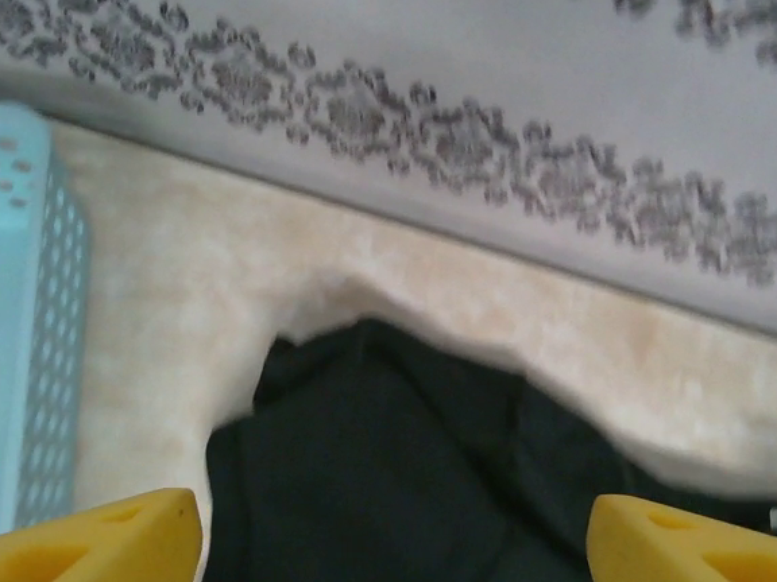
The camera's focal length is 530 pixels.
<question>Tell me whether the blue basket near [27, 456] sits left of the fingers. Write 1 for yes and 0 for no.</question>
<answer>1</answer>
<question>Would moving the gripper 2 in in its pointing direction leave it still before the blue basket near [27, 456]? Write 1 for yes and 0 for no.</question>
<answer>1</answer>
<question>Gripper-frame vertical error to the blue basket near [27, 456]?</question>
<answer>down 2.3 in</answer>
